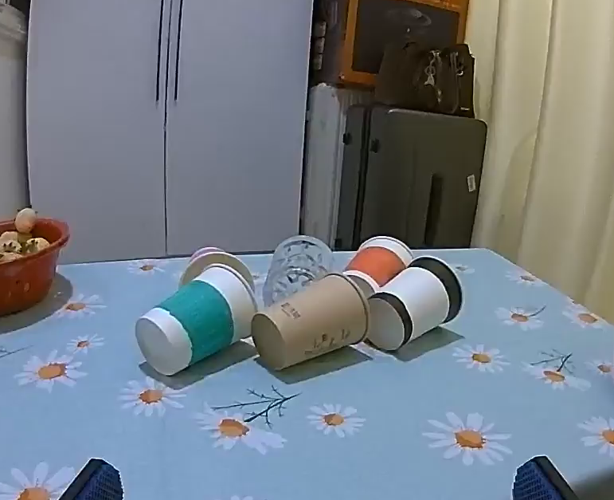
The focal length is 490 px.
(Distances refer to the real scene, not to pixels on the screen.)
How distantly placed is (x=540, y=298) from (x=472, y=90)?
1033 mm

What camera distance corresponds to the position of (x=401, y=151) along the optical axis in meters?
1.376

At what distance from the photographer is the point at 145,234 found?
174.5cm

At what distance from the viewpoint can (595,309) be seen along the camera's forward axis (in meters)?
1.064

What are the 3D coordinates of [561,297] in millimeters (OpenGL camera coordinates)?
(357, -56, -626)

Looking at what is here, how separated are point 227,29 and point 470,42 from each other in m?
0.825

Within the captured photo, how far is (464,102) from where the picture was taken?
56.28 inches

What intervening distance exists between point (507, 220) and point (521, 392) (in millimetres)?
1101

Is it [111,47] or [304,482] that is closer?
[304,482]

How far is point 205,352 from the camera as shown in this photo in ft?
1.298

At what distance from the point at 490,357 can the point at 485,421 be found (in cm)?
11.2

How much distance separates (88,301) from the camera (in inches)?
20.51

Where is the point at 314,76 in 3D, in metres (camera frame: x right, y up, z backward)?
(0.026, 0.646, -1.756)

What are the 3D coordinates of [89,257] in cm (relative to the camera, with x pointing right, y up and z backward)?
(-80.4, -0.9, -170.4)

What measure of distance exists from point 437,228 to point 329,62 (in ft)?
2.223

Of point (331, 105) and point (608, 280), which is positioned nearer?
point (608, 280)

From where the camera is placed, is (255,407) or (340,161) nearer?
(255,407)

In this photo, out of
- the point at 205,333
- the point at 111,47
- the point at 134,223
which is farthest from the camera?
the point at 134,223

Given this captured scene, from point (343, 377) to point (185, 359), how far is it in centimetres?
13.3

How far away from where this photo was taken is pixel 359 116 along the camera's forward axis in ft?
4.864

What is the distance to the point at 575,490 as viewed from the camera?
27.9 centimetres

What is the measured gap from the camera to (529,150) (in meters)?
1.309

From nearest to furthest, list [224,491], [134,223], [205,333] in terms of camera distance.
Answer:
[224,491] → [205,333] → [134,223]
